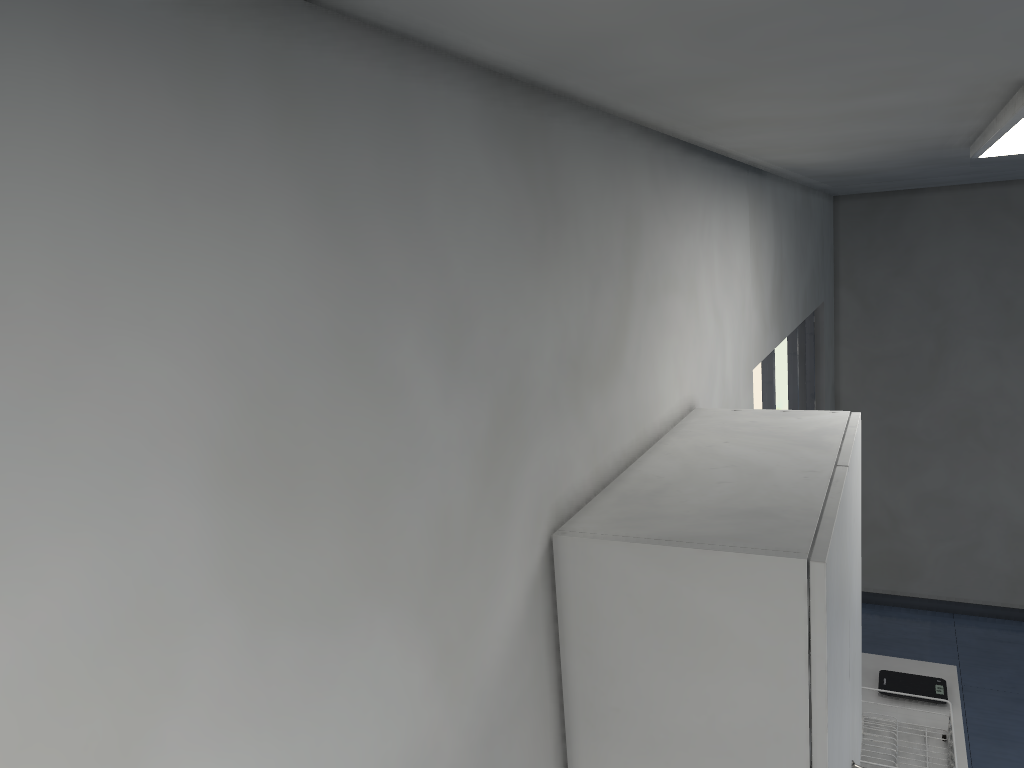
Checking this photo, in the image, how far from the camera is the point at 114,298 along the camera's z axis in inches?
18.17

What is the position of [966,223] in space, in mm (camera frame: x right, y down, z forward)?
(2699, -953, 4768)

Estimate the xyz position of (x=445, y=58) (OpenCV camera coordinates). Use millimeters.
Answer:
(-66, -321, 791)

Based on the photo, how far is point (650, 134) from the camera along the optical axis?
1429 mm

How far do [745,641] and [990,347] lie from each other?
15.429ft

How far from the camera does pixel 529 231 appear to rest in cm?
97.1

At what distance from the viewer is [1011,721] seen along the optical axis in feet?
13.217

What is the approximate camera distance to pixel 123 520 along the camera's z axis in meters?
0.468

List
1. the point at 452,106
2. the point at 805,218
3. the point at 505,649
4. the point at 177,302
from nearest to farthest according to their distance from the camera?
the point at 177,302 → the point at 452,106 → the point at 505,649 → the point at 805,218

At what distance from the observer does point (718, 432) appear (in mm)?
1507

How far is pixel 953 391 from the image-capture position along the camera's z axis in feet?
16.259

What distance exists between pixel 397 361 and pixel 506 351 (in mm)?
220

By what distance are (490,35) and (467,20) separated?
0.057m

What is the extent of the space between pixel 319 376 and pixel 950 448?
5.277m

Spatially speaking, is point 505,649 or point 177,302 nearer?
point 177,302

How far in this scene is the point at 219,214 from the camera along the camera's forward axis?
1.745ft

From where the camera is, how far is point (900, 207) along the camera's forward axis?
16.084 ft

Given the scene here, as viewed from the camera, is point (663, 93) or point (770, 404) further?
point (770, 404)

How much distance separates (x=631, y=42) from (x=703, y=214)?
1.051 m

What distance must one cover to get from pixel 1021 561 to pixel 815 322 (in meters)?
2.064

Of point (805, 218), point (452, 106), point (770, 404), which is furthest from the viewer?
point (805, 218)

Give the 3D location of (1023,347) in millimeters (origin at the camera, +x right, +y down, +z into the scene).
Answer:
(3029, -216, 4754)

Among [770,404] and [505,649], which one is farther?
[770,404]
